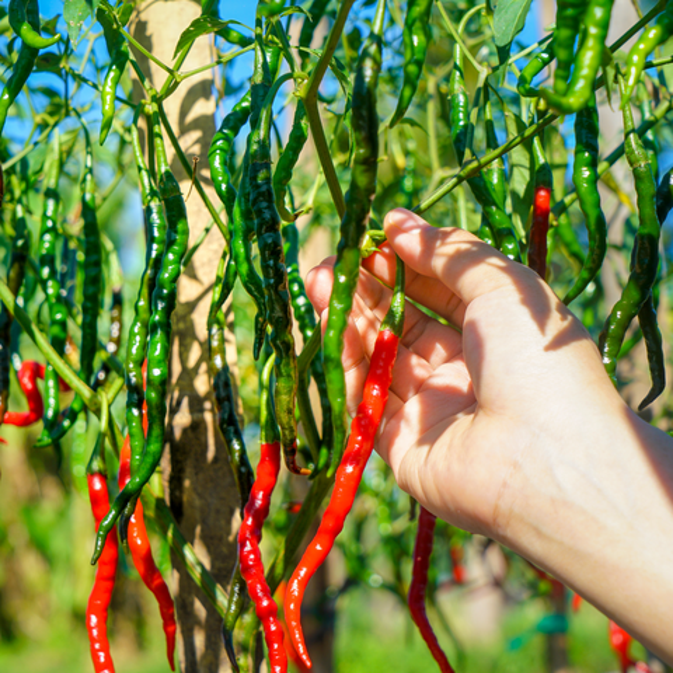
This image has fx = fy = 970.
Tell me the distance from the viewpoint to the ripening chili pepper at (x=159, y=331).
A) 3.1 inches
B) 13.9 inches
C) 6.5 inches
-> B
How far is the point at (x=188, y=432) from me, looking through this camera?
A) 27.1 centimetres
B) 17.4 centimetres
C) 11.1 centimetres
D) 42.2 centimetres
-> D
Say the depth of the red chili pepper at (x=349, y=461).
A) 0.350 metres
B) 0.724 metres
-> A
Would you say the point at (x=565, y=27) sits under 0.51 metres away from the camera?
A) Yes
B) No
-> A
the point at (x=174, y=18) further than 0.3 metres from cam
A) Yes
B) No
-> A
